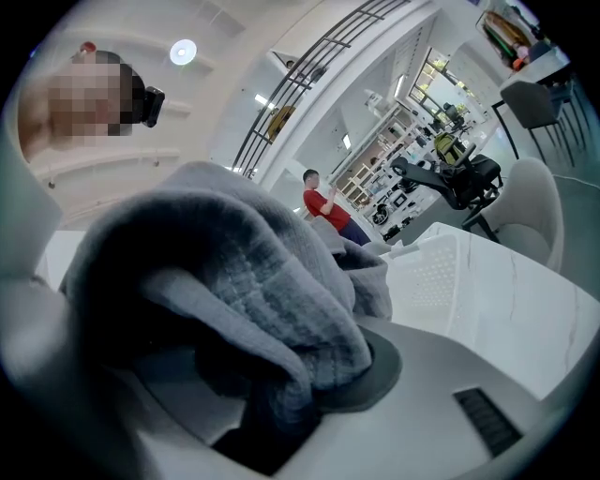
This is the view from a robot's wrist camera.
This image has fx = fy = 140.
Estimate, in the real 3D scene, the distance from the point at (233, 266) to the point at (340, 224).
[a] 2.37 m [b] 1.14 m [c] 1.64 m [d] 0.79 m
c

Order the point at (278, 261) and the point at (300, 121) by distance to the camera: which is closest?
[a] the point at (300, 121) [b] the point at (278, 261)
b

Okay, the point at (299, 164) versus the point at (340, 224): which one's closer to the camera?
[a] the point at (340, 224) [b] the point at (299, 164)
a

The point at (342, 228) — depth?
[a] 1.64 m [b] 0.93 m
a

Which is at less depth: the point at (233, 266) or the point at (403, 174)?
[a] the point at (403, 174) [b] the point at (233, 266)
b

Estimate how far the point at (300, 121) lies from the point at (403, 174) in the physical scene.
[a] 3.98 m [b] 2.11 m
b

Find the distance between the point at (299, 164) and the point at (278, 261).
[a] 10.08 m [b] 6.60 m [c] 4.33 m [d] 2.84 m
d

